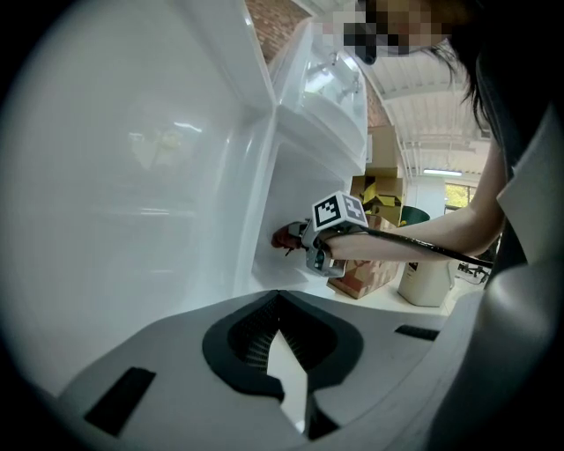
Which one is closer up, the spot at pixel (193, 228) or the cloth at (285, 235)? the spot at pixel (193, 228)
Does the camera see the spot at pixel (278, 101) at a greater distance than the spot at pixel (198, 164)? yes
Depth estimate for the spot at pixel (274, 103), please. Give it in inches. 6 inches
What depth does the camera see the spot at pixel (254, 108) at in inches? 5 inches
Please tell me the depth of the spot at pixel (192, 255) as seen from the camera. Give it in inches. 5 inches
Along the viewing direction, how far away is the spot at pixel (300, 121) in inches? 7 inches
